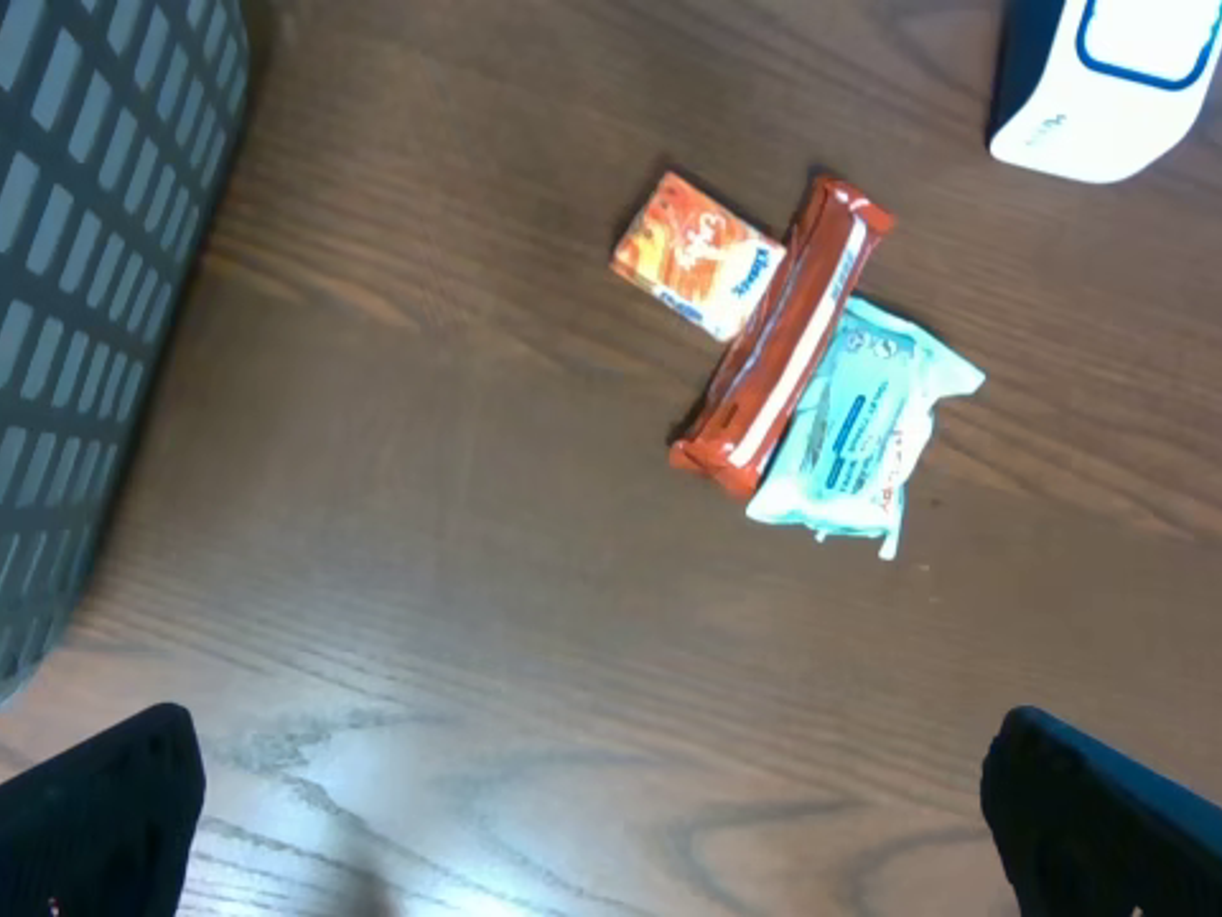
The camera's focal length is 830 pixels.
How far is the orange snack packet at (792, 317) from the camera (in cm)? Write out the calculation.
True span ~ 17.0 cm
Endpoints: (711, 474), (858, 192)
Span in the image = sqrt((858 - 711)**2 + (474 - 192)**2) = 318 px
Depth = focal length * true span / span in the image = 830 * 17.0 / 318 = 44.4 cm
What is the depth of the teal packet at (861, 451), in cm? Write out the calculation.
True span ~ 11.9 cm
Endpoints: (820, 537), (921, 329)
Span in the image = sqrt((921 - 820)**2 + (537 - 329)**2) = 231 px
Depth = focal length * true span / span in the image = 830 * 11.9 / 231 = 42.8 cm
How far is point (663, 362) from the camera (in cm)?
43.9
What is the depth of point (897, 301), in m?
0.460
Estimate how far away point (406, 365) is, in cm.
42.1
